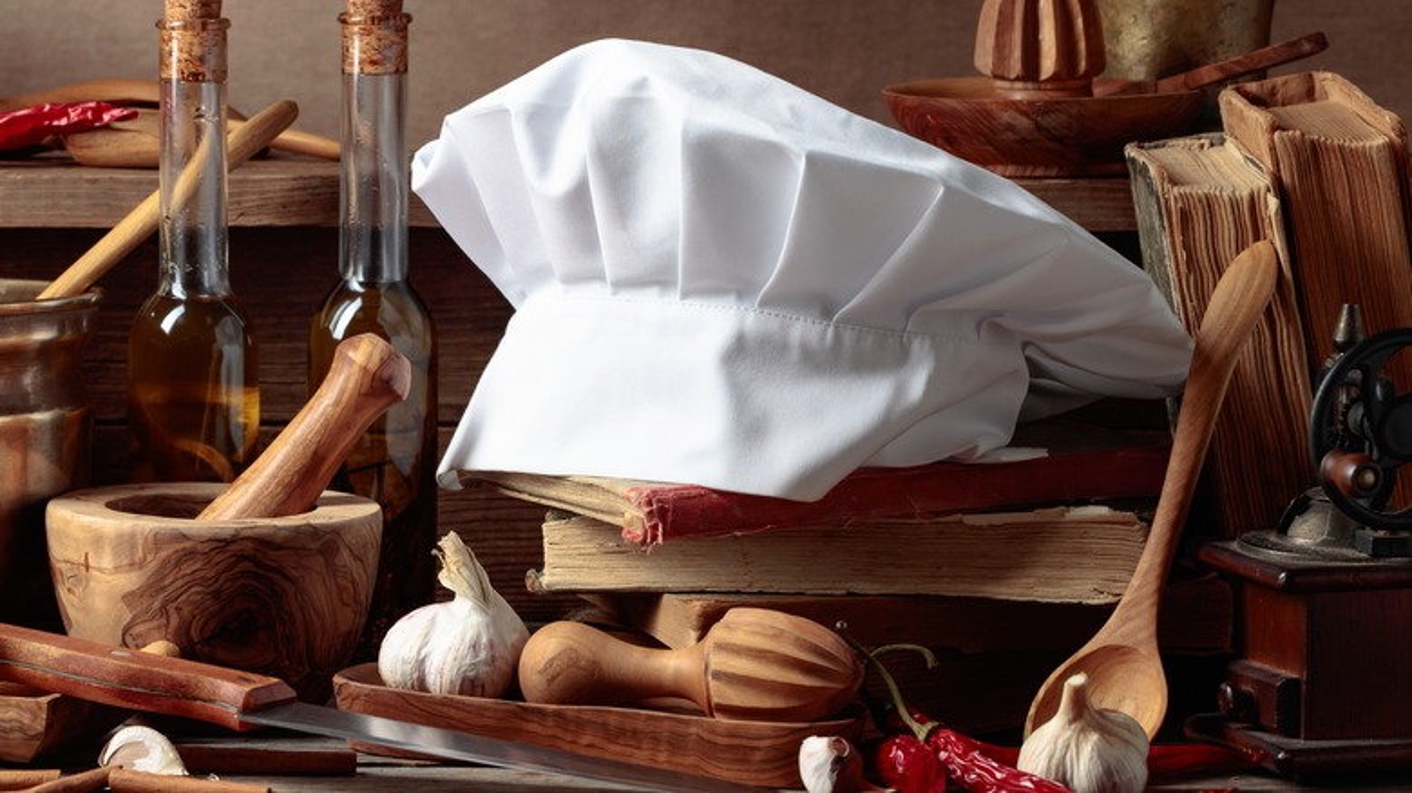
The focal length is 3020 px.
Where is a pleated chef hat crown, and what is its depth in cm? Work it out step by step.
Pixel: (761, 285)
Endpoints: (413, 187), (1184, 355)
Size in pixels = √((1184 - 413)² + (355 - 187)²) = 789 px
Real size ≈ 31.0 cm
Distance = focal length · real size / size in pixels = 3020 · 31.0 / 789 = 118.7 cm
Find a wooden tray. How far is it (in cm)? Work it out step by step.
Pixel: (605, 732)
Endpoints: (337, 699), (855, 739)
Size in pixels = √((855 - 337)² + (739 - 699)²) = 520 px
Real size ≈ 19.5 cm
Distance = focal length · real size / size in pixels = 3020 · 19.5 / 520 = 113.2 cm
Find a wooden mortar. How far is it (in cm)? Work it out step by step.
Pixel: (241, 544)
Endpoints: (71, 634), (404, 395)
Size in pixels = √((404 - 71)² + (634 - 395)²) = 410 px
Real size ≈ 16.0 cm
Distance = focal length · real size / size in pixels = 3020 · 16.0 / 410 = 117.9 cm
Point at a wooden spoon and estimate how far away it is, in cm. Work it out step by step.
Pixel: (1195, 422)
Endpoints: (1101, 705), (1260, 241)
Size in pixels = √((1260 - 1101)² + (705 - 241)²) = 490 px
Real size ≈ 19.1 cm
Distance = focal length · real size / size in pixels = 3020 · 19.1 / 490 = 117.7 cm
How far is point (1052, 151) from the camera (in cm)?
134.1
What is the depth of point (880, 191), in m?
1.15
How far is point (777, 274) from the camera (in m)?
1.17
